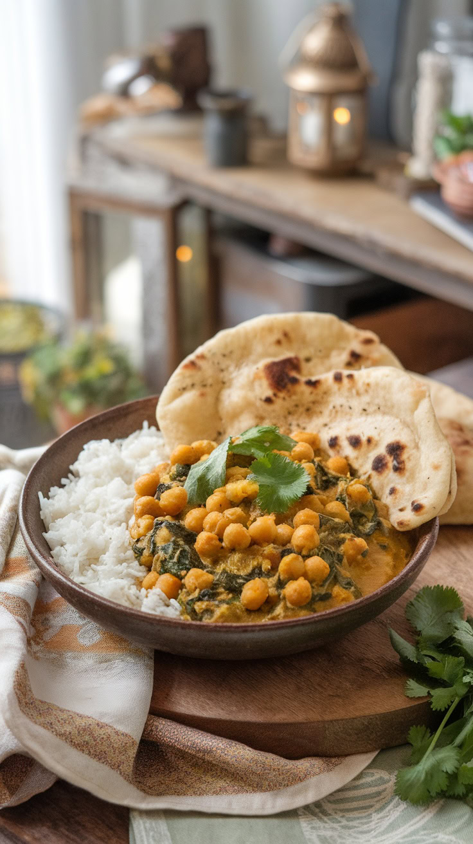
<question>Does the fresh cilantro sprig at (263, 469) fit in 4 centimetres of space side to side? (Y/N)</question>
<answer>N</answer>
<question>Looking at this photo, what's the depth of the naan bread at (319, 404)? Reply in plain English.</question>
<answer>Roughly 79.7 centimetres from the viewpoint.</answer>
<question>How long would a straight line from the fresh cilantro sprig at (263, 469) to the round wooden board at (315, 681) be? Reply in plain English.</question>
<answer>They're about 11.4 centimetres apart.</answer>
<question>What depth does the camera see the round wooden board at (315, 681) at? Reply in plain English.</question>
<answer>68.8 centimetres or so.</answer>
